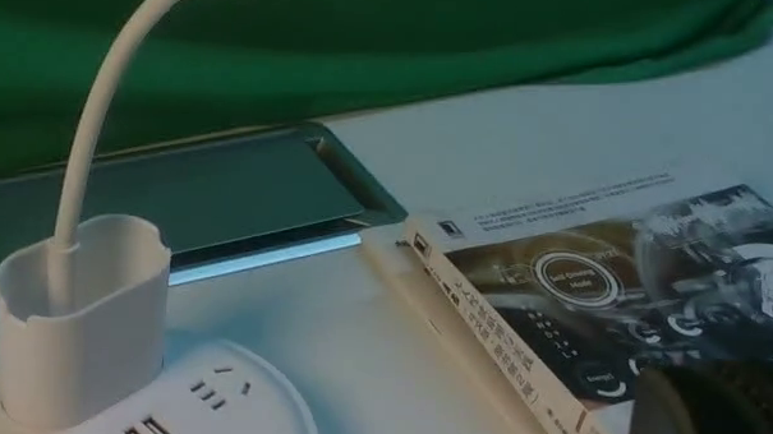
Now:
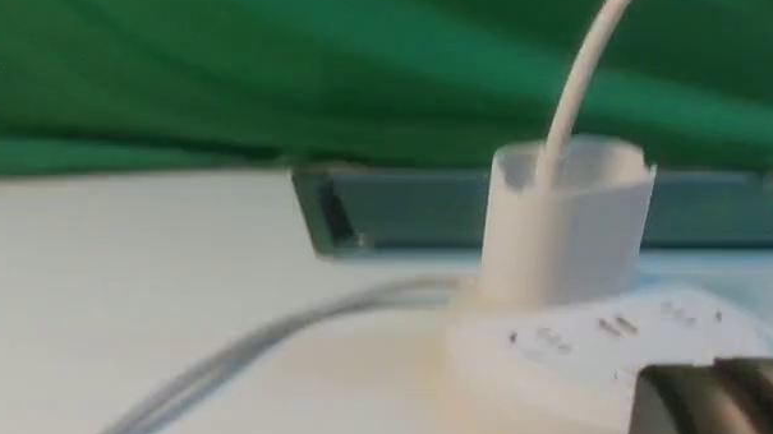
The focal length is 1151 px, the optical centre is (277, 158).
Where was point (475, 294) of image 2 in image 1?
out of view
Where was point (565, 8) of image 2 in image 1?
out of view
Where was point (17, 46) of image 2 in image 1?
out of view
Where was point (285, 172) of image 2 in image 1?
out of view
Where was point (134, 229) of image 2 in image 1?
out of view
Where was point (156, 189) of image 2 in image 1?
out of view
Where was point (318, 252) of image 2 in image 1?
out of view
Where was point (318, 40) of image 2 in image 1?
out of view
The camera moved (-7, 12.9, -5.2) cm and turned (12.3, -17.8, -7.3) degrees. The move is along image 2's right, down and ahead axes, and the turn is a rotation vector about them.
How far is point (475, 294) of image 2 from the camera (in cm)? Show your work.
Match in image 1: out of view, so can't triangulate
Estimated depth ≈ 48.4 cm
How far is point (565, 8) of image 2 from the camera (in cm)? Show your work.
Match in image 1: out of view, so can't triangulate
Estimated depth ≈ 66.5 cm
